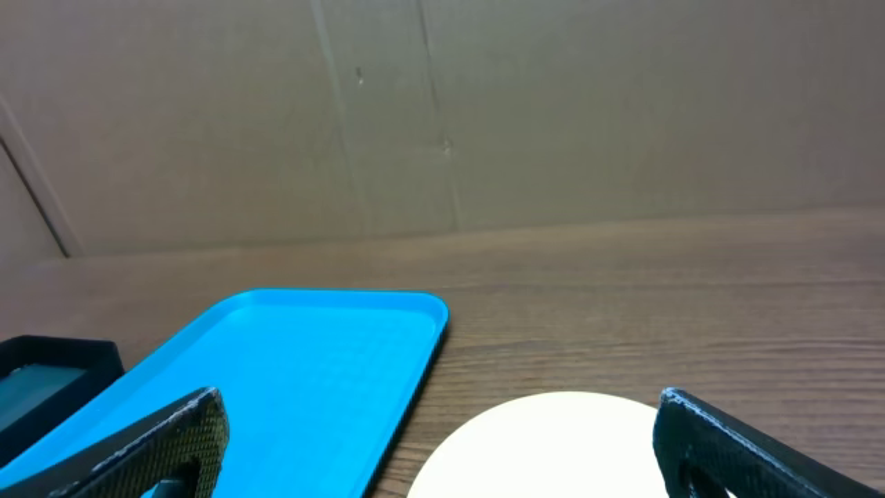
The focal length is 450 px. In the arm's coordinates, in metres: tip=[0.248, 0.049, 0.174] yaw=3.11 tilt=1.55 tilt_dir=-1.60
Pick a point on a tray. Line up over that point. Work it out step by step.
Tray: at (314, 357)
Spot straight below the gripper: below the image
Gap right in the image ≈ -0.155 m
Gap up in the image ≈ 0.267 m
Image right, in the arm's axes = (cos(yaw), sin(yaw)) = (cos(3.11), sin(3.11)) = (-1.000, 0.032)
Image up, in the arm's axes = (-sin(yaw), cos(yaw)) = (-0.032, -1.000)
Move = gap right · image right + gap up · image up = -0.155 · (-1.000, 0.032) + 0.267 · (-0.032, -1.000) = (0.146, -0.272) m
New position = tip + move = (0.248, 0.049) + (0.146, -0.272) = (0.394, -0.223) m
Length of the move = √(0.146² + (-0.272)²) = 0.309 m
Already lined up (within 0.02 m)? 0.309 ≥ 0.02, so no
